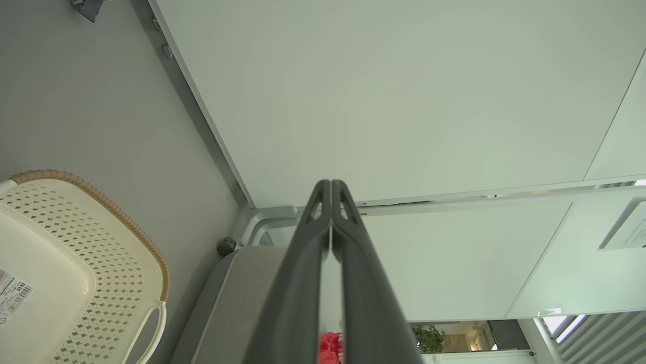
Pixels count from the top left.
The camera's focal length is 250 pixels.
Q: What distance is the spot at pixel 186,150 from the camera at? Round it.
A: 71 cm.
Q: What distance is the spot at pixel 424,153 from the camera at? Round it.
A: 75 cm.
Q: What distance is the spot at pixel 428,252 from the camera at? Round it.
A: 104 cm.
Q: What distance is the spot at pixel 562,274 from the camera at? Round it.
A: 107 cm.
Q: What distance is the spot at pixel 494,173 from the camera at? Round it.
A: 78 cm.
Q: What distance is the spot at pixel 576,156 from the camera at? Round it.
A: 71 cm.
